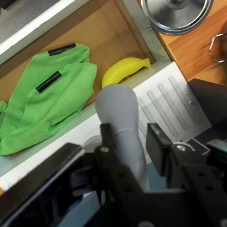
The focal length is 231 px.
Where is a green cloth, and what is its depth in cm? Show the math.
Location: (55, 97)
Edges: (3, 155), (85, 46)
Apparent size = sqrt((85 - 3)^2 + (155 - 46)^2) = 136 px
Actual size ≈ 25.3 cm
Depth = focal length * actual size / apparent size = 231 * 25.3 / 136 = 43.0 cm
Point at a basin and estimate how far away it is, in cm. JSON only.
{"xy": [2, 50], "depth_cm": 34.0}
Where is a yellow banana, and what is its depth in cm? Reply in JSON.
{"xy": [124, 70], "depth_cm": 41.3}
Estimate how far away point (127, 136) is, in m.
0.166
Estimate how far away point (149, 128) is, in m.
0.168
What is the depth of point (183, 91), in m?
0.343
